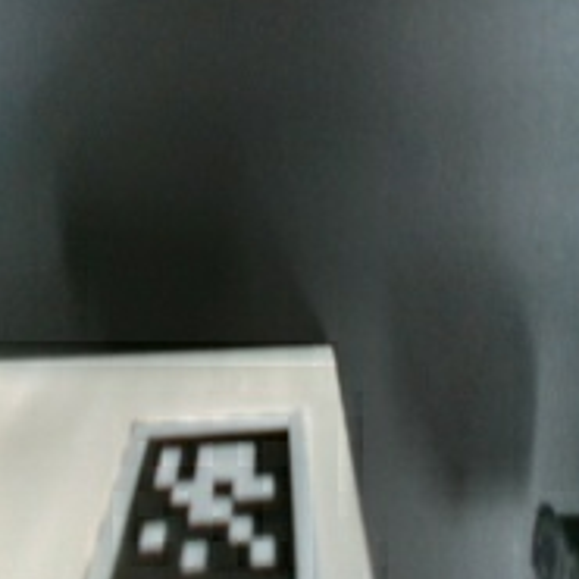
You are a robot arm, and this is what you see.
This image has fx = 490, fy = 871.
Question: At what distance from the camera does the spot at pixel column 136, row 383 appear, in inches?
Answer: Roughly 3.1 in.

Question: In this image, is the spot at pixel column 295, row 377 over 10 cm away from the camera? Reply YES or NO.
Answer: NO

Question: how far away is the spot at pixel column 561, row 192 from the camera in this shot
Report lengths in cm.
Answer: 8.2 cm, roughly.

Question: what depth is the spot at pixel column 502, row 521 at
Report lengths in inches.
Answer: About 3.7 in.

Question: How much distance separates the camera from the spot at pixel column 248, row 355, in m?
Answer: It's 0.084 m away.

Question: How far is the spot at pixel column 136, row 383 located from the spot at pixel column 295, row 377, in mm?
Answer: Approximately 25 mm.

